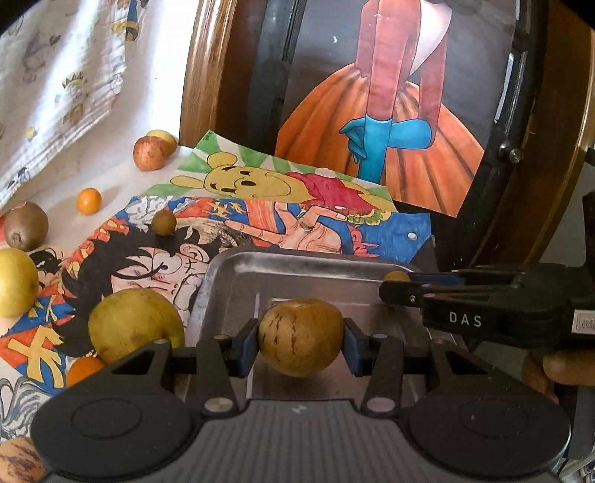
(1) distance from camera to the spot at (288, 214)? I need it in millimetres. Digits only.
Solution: 298
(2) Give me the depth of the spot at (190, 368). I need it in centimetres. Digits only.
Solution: 8.9
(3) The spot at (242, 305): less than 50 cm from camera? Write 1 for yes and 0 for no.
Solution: 1
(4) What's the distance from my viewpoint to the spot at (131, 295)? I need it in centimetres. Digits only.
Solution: 12.4
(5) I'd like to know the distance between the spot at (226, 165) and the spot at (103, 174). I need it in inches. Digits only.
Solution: 8.5
